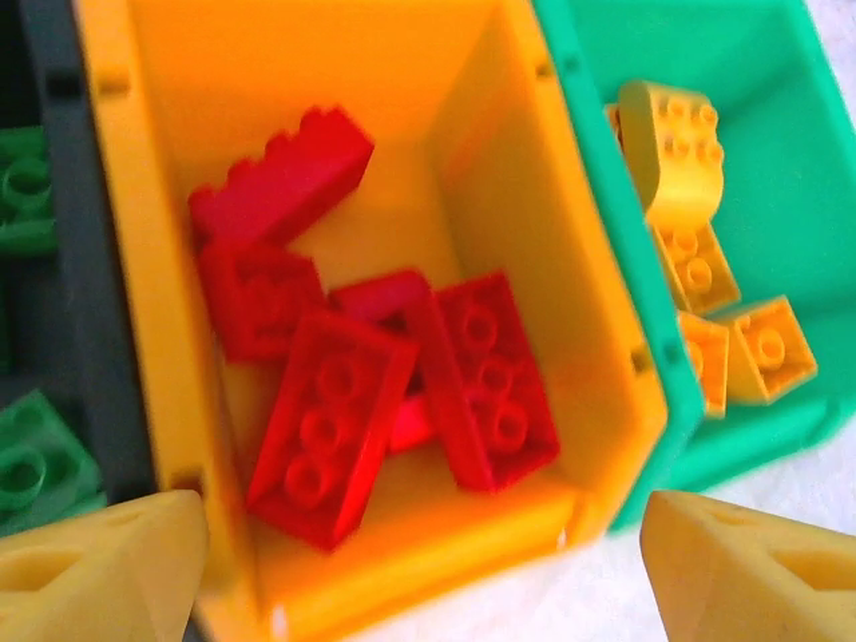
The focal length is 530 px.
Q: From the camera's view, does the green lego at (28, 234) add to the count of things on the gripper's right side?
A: no
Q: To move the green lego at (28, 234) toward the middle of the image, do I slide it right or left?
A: right
